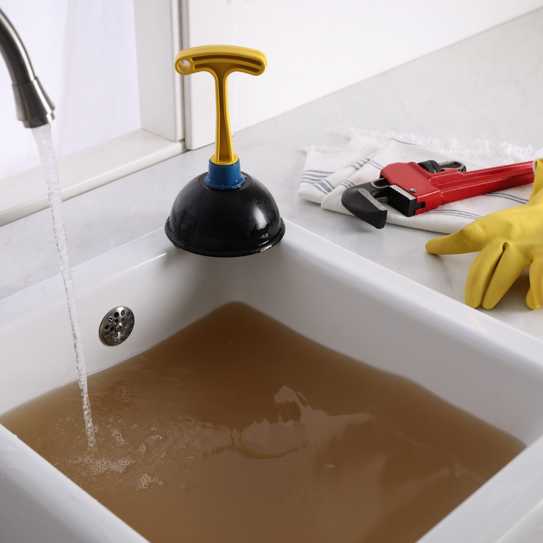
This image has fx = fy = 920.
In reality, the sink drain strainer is 1.7in wide.
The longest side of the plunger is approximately 8.6in.
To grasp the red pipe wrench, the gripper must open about 2.2in.
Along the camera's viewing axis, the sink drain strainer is 38.0in out.
